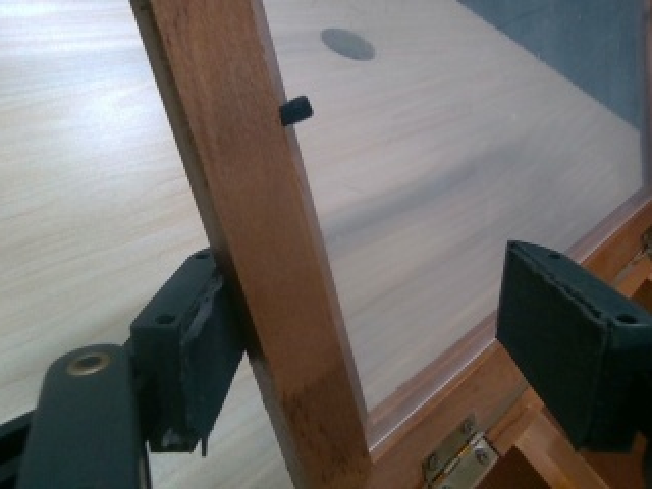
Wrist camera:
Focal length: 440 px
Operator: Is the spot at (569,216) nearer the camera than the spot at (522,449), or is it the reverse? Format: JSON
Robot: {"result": "spot at (522,449)"}
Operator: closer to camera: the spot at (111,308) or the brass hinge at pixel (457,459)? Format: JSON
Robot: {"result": "brass hinge at pixel (457,459)"}
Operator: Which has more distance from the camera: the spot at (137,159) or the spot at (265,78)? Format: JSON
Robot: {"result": "spot at (137,159)"}
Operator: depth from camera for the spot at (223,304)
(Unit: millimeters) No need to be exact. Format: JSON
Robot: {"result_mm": 78}
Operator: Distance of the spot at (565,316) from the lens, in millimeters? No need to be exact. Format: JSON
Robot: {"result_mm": 76}
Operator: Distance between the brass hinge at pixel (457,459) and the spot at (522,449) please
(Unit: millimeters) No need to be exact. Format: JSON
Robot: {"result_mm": 26}
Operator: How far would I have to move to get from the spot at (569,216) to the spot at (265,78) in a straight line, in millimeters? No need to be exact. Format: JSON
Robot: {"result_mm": 161}
